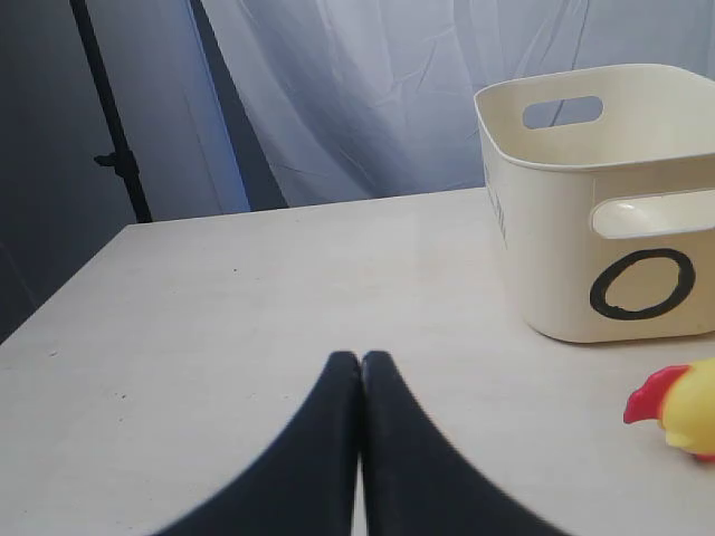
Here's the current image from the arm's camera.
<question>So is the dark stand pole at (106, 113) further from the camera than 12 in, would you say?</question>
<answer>Yep.</answer>
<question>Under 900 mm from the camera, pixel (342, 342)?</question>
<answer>Yep.</answer>
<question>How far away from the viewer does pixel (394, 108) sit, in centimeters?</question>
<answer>81.1</answer>
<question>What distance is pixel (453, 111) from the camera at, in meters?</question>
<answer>0.782</answer>
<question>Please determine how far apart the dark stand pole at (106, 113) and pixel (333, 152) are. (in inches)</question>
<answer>13.4</answer>
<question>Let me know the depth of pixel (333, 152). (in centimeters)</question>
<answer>91.2</answer>
